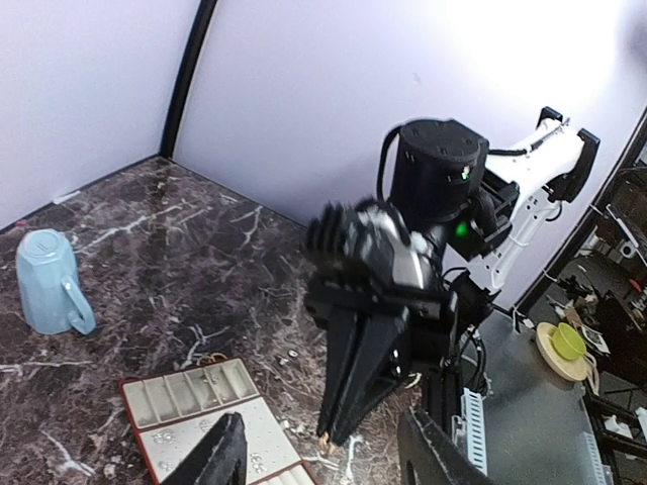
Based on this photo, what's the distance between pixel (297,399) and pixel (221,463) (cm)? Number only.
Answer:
37.7
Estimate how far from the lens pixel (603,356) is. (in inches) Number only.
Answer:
92.5
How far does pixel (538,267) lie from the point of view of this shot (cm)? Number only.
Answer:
73.6
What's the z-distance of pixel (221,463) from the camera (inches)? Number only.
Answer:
2.6
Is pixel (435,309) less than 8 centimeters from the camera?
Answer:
no
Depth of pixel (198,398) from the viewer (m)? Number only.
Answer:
0.341
